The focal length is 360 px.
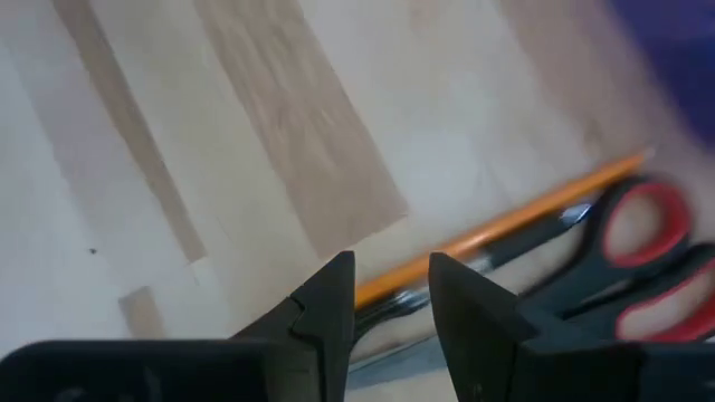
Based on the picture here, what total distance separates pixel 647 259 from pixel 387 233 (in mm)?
114

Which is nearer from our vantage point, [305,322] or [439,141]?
[305,322]

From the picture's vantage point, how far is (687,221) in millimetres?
161

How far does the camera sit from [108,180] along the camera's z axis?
0.542ft

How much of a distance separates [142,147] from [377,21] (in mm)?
127

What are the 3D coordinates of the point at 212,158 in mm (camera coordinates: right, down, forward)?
(-69, -21, 167)

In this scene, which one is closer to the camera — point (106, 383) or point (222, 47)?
point (106, 383)

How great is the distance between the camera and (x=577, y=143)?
0.564 feet

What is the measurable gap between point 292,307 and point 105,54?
0.580ft

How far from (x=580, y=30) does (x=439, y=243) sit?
5.07 inches

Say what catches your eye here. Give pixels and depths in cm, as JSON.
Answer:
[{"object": "orange pencil", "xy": [504, 228], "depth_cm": 16.1}]

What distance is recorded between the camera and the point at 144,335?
15.7 centimetres

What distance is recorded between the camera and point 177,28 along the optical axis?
17.5 centimetres

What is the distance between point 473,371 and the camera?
0.247 feet

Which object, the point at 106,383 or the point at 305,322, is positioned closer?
the point at 106,383

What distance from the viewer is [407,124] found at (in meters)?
0.171

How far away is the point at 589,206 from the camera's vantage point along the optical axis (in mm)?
163

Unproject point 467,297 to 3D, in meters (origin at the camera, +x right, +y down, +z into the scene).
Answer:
(0.023, 0.020, 0.076)
